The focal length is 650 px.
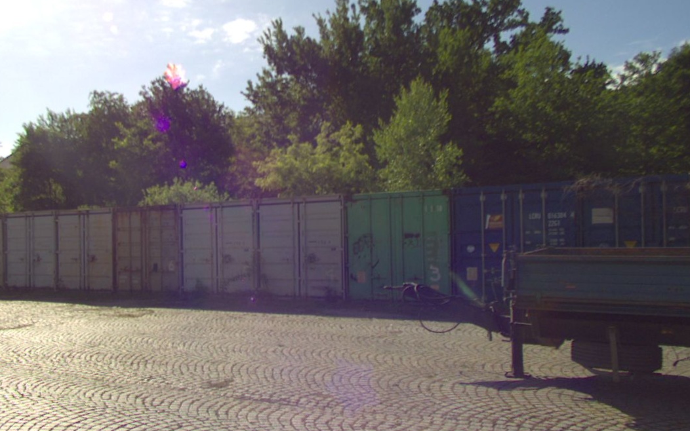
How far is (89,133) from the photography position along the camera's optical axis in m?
46.5

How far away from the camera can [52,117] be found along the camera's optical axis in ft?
169

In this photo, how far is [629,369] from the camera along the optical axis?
6.66m

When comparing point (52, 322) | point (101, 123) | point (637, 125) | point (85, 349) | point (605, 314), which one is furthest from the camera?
point (101, 123)

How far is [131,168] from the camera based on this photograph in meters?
39.6

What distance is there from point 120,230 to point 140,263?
47.9 inches

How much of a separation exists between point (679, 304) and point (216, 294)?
12.5m

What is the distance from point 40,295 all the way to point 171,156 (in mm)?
20579

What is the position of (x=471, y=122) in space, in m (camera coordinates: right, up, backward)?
(5.99, 4.39, -34.10)

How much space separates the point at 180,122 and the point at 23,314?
92.8 ft

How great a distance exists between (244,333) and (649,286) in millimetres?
6300

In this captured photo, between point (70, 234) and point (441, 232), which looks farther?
point (70, 234)

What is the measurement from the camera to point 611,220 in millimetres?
13780

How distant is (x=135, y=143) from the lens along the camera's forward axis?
39634mm

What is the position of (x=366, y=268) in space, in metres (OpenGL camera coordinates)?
(0.46, -1.22, -15.50)

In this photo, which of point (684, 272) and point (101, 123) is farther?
point (101, 123)

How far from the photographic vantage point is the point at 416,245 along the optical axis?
49.6 feet

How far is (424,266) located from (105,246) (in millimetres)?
9520

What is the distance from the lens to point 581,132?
36.7m

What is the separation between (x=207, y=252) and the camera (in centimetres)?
1727

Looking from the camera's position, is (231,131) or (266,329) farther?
(231,131)

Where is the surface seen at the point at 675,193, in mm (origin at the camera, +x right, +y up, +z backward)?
(5926, 361, -13375)

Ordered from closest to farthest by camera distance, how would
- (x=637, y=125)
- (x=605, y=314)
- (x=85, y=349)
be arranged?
(x=605, y=314), (x=85, y=349), (x=637, y=125)
